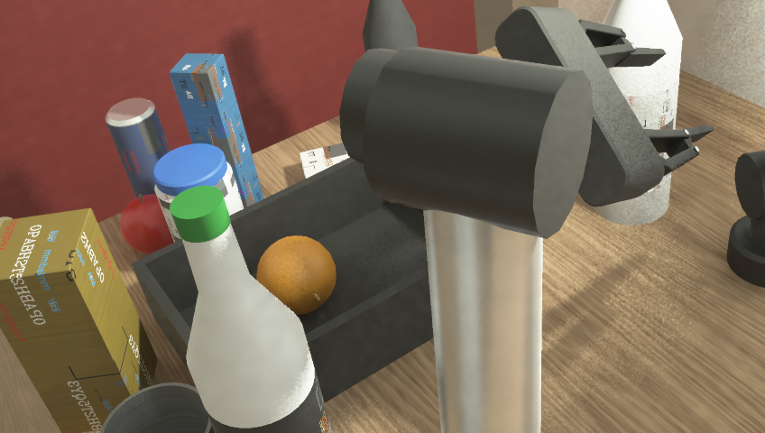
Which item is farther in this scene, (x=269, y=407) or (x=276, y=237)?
(x=276, y=237)

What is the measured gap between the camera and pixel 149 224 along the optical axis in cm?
90.3

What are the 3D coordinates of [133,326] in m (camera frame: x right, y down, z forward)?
(-0.218, 0.096, 0.765)

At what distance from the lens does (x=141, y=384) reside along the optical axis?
2.502ft

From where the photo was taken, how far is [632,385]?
0.718 m

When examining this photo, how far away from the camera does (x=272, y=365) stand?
52.7 centimetres

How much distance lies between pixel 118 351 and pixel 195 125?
0.858ft

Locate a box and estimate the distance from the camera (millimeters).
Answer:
(71, 317), 675 millimeters

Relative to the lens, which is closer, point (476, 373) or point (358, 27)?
point (476, 373)

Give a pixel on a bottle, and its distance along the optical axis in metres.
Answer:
(243, 333), 0.517 metres

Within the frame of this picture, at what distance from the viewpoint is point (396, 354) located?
2.532ft

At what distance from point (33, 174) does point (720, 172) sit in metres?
0.872

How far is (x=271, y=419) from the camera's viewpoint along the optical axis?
21.50 inches

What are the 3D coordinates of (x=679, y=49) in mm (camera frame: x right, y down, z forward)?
(261, -147, 768)

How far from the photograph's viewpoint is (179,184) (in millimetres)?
827

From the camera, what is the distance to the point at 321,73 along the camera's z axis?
4.452 feet

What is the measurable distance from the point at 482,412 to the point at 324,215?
0.510m

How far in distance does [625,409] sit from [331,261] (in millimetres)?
290
